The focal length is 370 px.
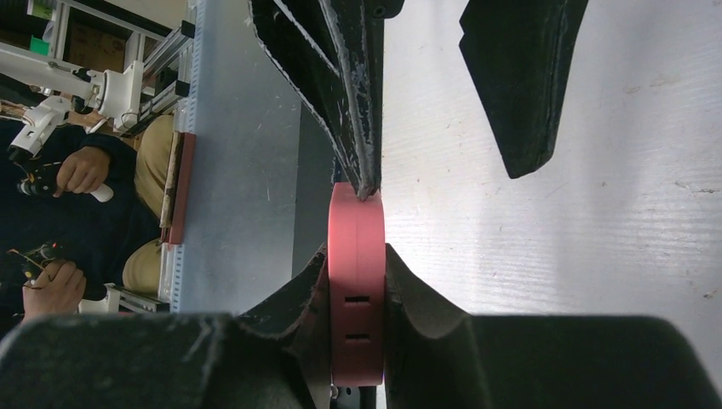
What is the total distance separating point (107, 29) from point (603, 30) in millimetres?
2945

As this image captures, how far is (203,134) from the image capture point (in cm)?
63.3

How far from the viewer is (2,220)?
0.79 m

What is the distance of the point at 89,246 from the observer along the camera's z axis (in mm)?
879

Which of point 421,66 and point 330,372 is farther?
point 421,66

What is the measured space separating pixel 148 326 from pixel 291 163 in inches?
16.20

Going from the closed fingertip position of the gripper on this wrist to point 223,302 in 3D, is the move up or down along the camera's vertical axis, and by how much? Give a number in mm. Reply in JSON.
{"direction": "down", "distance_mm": 118}

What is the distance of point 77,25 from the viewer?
2265 millimetres

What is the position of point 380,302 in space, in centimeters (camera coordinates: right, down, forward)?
(0.6, 2.9, 11.2)

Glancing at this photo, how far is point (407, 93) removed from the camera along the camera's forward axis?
323mm

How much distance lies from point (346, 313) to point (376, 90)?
0.239ft

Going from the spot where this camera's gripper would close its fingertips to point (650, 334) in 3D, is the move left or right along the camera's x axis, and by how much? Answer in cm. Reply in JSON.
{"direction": "right", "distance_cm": 2.7}

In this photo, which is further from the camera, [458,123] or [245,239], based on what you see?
[245,239]

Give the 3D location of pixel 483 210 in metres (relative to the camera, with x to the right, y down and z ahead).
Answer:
(0.087, 0.002, 0.263)

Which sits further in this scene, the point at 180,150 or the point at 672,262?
the point at 180,150

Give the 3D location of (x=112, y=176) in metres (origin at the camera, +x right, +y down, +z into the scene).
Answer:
(-0.628, -0.078, 0.919)

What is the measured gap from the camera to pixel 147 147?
0.80 meters

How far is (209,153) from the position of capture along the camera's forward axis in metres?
0.60

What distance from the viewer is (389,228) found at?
32.2cm

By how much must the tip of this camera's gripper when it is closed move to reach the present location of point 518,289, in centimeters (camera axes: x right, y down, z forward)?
(10.4, 3.6, 9.2)

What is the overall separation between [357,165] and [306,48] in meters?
0.05

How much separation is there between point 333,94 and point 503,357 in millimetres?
113

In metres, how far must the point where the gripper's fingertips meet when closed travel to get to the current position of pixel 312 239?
0.25

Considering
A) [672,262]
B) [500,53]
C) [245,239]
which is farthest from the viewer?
[245,239]

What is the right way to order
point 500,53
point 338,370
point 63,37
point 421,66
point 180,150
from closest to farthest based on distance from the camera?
point 338,370 → point 500,53 → point 421,66 → point 180,150 → point 63,37

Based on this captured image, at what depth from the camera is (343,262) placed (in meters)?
0.11
